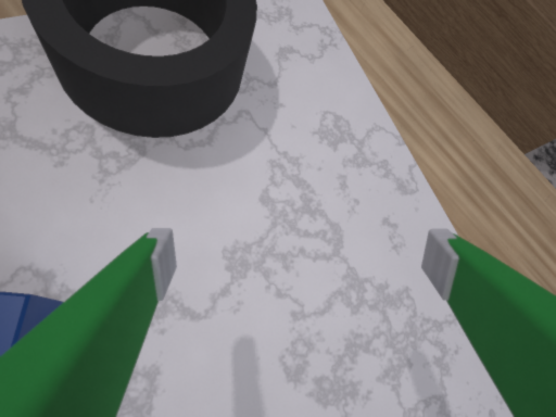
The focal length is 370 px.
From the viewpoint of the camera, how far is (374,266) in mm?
216

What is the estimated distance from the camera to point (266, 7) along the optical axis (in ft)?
0.838

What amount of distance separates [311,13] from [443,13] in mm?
1140

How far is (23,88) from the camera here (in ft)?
0.643

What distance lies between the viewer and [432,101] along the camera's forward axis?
272 millimetres

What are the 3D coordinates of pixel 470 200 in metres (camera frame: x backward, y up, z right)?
(-0.253, 0.006, 0.133)

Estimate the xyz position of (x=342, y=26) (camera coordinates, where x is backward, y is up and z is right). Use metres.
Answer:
(-0.272, 0.135, 0.048)

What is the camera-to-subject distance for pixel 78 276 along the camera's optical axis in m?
0.176

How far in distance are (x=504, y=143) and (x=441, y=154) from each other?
0.196 feet

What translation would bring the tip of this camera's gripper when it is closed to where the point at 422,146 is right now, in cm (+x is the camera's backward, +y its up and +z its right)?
(-14.3, 5.6, 9.4)

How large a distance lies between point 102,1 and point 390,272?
9.03 inches

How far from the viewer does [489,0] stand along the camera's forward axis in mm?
1053

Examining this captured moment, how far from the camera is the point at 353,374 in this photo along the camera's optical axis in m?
0.194

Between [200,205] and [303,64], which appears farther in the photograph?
[303,64]

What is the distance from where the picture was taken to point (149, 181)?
0.198 metres

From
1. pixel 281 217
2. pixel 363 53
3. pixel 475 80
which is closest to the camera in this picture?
pixel 281 217

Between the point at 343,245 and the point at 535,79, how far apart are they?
1.197 meters

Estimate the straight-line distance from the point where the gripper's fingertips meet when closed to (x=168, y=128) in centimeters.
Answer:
12.2

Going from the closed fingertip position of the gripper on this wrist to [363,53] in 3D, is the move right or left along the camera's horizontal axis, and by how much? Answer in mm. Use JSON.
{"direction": "right", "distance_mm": 55}

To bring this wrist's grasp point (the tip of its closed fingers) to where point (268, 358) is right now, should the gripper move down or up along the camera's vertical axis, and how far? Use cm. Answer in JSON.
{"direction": "down", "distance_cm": 6.4}

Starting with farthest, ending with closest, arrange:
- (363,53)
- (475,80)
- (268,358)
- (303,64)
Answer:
(475,80), (363,53), (303,64), (268,358)

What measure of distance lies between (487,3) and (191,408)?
129.5 centimetres

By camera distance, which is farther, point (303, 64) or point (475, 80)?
point (475, 80)

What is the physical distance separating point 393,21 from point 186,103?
196 mm

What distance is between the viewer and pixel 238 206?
20.6 cm

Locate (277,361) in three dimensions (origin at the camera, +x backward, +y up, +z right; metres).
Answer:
(-0.186, -0.077, 0.000)

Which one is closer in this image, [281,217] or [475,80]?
[281,217]
